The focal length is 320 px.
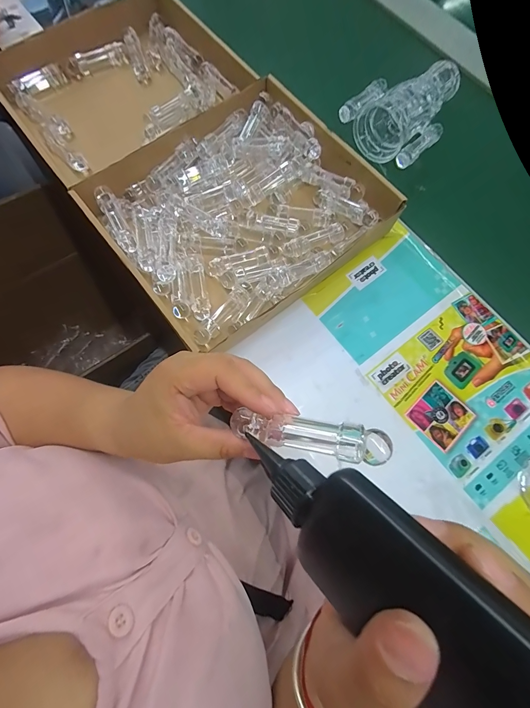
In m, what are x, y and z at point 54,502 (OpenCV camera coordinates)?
(-0.136, 0.096, 0.207)

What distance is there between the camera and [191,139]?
430 mm

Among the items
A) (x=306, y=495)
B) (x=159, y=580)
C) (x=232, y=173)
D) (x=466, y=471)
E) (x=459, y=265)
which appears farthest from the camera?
(x=459, y=265)

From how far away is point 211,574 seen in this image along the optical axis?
241mm

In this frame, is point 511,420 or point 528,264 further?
point 528,264

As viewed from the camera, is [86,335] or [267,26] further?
[86,335]

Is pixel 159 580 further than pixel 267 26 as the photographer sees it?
No

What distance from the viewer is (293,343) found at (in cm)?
40.1

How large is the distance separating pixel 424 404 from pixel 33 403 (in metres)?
0.403

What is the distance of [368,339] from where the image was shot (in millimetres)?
403

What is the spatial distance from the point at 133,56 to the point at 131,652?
2.370ft

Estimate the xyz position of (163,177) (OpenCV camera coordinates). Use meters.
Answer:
(-0.135, -0.234, 0.426)

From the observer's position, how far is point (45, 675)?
15.6 cm

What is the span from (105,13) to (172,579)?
73.3 cm

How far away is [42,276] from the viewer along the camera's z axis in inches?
32.03

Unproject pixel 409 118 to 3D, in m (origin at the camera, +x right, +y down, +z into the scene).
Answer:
(0.202, -0.328, 0.449)

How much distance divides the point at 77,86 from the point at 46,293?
541 millimetres

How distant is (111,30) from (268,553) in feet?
2.538

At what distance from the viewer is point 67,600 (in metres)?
0.178

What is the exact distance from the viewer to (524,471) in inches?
14.19

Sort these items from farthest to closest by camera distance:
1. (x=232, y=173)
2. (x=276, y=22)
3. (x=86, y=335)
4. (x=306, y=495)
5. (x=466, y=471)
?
1. (x=86, y=335)
2. (x=276, y=22)
3. (x=232, y=173)
4. (x=466, y=471)
5. (x=306, y=495)

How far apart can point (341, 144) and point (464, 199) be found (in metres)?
0.204

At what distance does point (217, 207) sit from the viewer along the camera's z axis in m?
0.423
